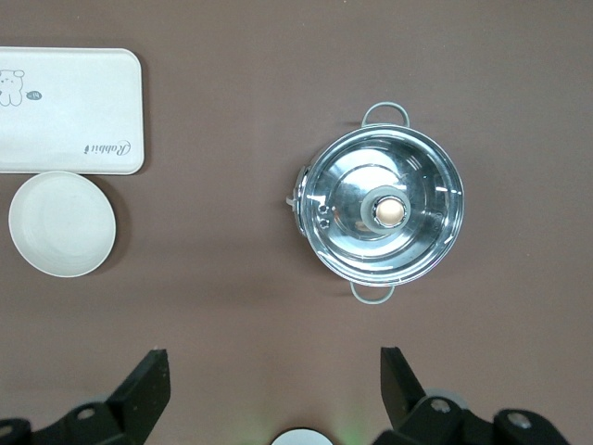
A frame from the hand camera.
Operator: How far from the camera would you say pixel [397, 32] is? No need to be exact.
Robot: Looks like 62 cm.
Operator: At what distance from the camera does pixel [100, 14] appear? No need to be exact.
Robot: It's 63 cm away.
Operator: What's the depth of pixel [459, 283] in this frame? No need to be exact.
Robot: The camera is 67 cm from pixel [459, 283].
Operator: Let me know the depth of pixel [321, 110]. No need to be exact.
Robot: It's 64 cm away.
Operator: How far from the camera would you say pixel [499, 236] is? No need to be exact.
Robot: About 66 cm from the camera.
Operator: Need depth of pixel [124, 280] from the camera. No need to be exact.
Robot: Close to 69 cm.
